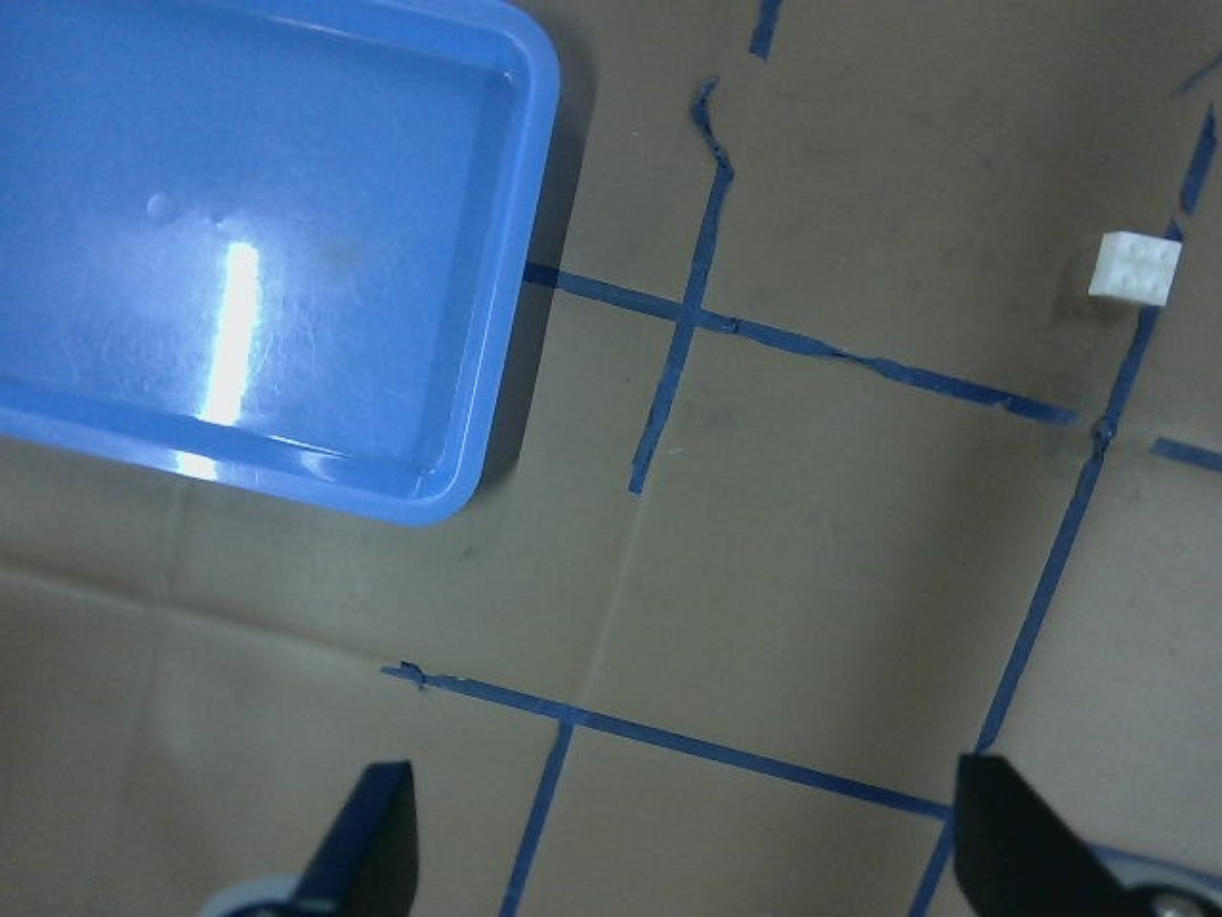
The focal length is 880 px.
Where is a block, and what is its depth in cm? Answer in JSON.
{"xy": [1135, 268], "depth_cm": 44.8}
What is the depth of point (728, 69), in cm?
45.1
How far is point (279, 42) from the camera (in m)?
0.451
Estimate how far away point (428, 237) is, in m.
0.467
